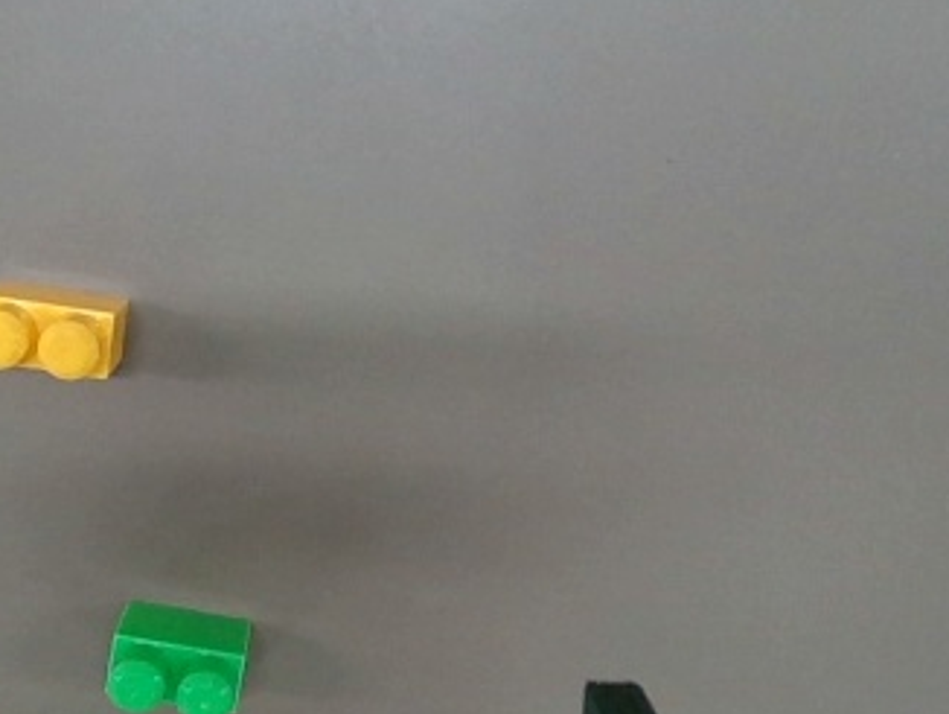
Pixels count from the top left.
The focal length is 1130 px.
[request] Which sideways direction, right or left, would not bring the gripper nearer to the small orange-yellow plastic block at (x=30, y=324) as the camera sees it?
A: right B: left
[reply] A
[request] From the camera's view, which side of the small orange-yellow plastic block at (x=30, y=324), left or right, is nearer to the gripper?
A: left B: right
[reply] B
